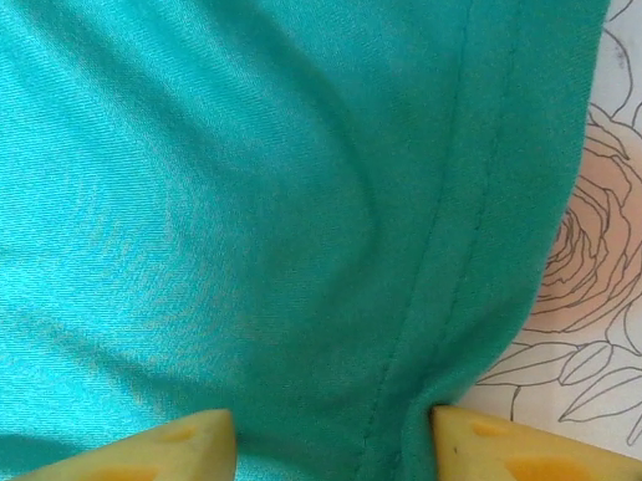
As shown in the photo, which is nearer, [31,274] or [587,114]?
[587,114]

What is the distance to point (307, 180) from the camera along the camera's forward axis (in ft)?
0.290

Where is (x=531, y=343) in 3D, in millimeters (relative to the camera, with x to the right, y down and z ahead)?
(39, 19, 88)

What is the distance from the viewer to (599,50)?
7.8 centimetres

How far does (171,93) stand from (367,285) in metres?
0.051

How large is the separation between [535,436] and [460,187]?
4.2cm

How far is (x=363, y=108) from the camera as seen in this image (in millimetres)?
86

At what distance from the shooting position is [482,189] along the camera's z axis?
84mm

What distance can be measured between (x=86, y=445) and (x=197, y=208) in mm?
60

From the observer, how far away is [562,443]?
73 mm

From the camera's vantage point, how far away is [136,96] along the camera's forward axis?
0.091m

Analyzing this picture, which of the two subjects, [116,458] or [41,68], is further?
[41,68]

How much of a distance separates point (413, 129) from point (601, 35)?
3.3cm

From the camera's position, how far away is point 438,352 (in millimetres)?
90

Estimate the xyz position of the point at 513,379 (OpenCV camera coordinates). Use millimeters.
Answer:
(36, 26, 90)

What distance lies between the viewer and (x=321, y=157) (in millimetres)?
88

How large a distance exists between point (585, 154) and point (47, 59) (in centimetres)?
9.8

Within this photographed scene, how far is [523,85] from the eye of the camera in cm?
8.0

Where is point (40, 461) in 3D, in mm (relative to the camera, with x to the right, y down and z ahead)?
(-63, 50, 109)

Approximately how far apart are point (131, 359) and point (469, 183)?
0.248 ft
